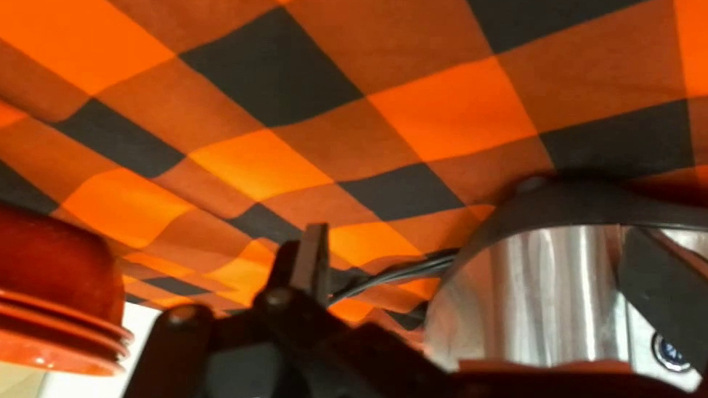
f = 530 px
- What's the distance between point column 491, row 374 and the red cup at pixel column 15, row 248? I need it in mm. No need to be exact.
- 209 millimeters.
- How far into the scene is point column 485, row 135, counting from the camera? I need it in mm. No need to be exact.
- 168 millimeters.
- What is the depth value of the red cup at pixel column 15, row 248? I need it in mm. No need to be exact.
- 225 millimeters.
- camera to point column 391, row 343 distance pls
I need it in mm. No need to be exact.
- 95 millimeters.
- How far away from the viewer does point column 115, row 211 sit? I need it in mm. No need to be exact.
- 244 millimeters.
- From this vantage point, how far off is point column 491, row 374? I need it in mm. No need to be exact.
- 97 millimeters.
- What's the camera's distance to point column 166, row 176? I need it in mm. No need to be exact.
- 221 millimeters.
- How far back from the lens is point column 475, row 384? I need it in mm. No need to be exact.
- 93 millimeters.
